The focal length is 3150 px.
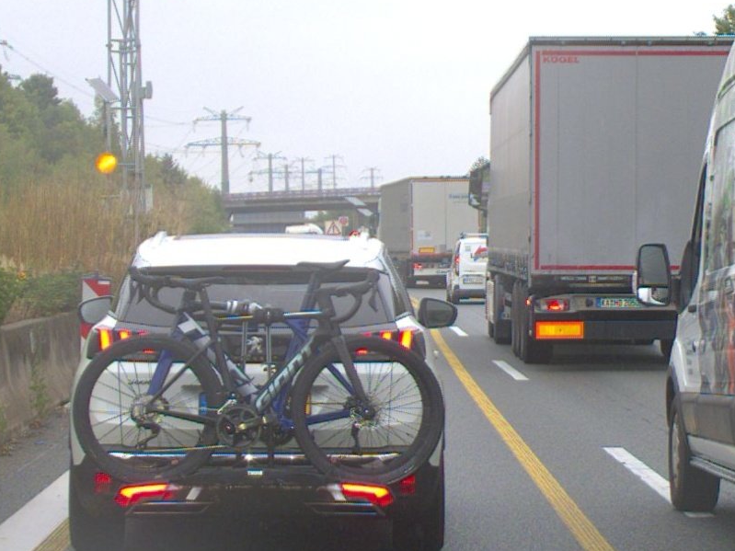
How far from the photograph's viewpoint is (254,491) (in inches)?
539

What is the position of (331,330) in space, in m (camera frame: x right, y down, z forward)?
(-0.16, 0.24, 14.10)

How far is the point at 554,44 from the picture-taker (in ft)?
122

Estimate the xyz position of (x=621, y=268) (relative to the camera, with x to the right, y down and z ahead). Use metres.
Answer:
(3.00, -0.08, 37.20)

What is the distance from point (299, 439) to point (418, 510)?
2.07 ft

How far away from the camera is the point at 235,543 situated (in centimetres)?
1366

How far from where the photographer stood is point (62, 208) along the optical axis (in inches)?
1441

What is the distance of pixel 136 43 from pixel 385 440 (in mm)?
42299

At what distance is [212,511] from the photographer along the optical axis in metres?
13.9

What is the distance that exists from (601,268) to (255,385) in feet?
77.2

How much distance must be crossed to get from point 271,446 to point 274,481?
7.4 inches

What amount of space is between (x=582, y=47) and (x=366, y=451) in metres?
23.1

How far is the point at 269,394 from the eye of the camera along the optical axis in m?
14.1

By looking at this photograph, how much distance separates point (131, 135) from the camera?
169 feet

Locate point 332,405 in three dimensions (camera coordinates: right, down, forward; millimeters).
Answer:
(-157, 586, 14351)

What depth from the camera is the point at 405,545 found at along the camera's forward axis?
13.8m

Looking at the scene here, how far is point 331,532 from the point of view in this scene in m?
15.0
